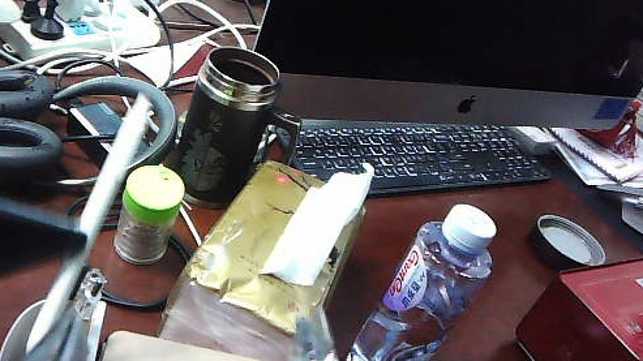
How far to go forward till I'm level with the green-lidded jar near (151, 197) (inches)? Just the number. 13
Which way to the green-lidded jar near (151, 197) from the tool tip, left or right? left
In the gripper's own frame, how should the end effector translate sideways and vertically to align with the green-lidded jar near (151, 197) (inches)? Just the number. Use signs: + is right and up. [-3, -10]
